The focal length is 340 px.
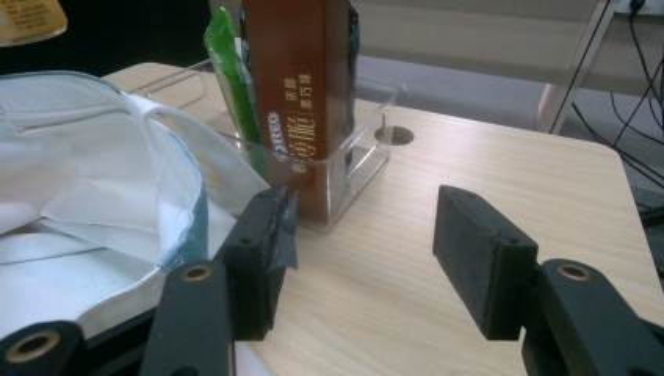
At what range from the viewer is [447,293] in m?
0.252

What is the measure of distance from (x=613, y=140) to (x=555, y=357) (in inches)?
75.96

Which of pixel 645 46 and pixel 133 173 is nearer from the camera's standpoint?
pixel 133 173

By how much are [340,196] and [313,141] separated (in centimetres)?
6.8

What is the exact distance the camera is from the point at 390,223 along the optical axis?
1.020ft

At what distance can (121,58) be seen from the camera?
4.230 feet

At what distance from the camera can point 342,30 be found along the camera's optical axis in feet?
0.739

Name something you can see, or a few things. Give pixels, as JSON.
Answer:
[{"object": "clear bin", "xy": [356, 166]}]

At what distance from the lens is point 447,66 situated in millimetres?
1451

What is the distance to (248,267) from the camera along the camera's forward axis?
71 mm

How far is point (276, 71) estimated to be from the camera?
0.228 meters

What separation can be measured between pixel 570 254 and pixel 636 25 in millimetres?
1275

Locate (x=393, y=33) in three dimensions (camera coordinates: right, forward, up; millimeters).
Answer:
(268, 1466, 671)

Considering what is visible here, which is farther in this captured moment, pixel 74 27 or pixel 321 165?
pixel 74 27

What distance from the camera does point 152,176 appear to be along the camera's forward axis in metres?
0.282

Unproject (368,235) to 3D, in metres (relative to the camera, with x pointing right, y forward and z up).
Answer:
(0.032, 0.299, -0.041)

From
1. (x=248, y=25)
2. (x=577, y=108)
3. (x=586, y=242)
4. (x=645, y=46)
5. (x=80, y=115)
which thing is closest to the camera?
(x=248, y=25)

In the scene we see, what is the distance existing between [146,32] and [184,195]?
58.36 inches
